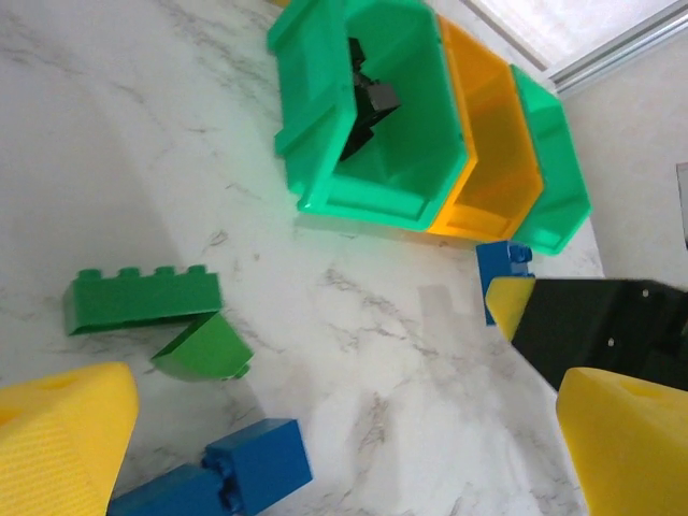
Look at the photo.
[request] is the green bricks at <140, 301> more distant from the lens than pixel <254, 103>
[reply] No
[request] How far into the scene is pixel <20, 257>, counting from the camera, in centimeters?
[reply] Around 18.6 cm
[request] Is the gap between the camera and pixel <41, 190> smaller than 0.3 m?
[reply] Yes
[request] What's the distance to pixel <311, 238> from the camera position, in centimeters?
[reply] Around 29.7 cm
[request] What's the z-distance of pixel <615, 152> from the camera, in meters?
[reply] Around 0.727 m
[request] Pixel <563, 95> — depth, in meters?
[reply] Around 0.803 m
